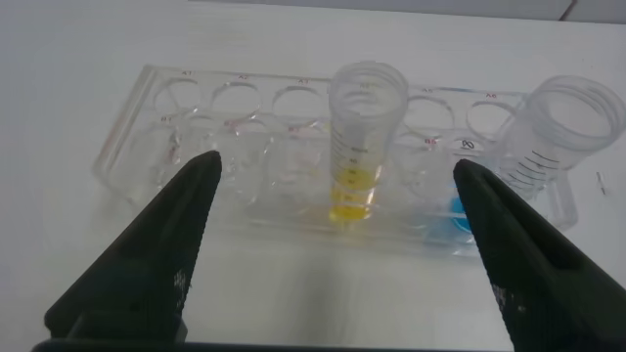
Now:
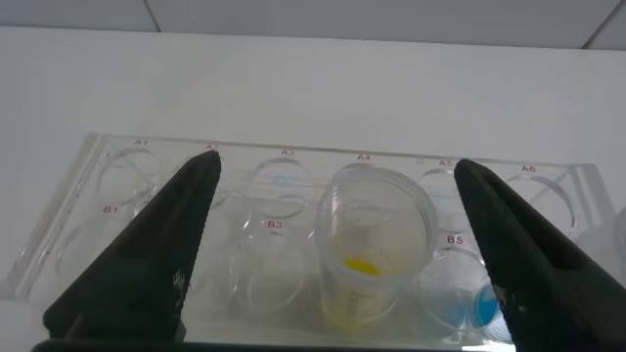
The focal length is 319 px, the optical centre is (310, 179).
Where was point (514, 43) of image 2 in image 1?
[494, 15]
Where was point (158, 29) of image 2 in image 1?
out of view
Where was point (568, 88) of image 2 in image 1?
[538, 54]
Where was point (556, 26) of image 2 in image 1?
out of view
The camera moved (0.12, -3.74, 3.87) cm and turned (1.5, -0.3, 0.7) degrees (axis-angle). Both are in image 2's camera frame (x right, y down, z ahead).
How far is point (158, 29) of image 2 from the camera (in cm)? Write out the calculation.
Same point in image 1: out of view, so can't triangulate
Depth by eye ~ 31.7 cm
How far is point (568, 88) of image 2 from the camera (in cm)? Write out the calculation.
Same point in image 1: (538, 54)
Lens distortion: small
With the camera's turn undone = (538, 54) rotated by (-1.5, 0.3, -0.7) degrees = (537, 60)
Parallax in x = 537 - 568 = -31 px
Pixels from centre = 537 - 310 = 227 px
Depth = (focal length * move right - pixels from centre * move ahead) / parallax = (319 * 0.12 - 227 * 3.87) / (-31) = (38.28 - 878.49) / (-31) = -840.21 / (-31) = 27.1 cm
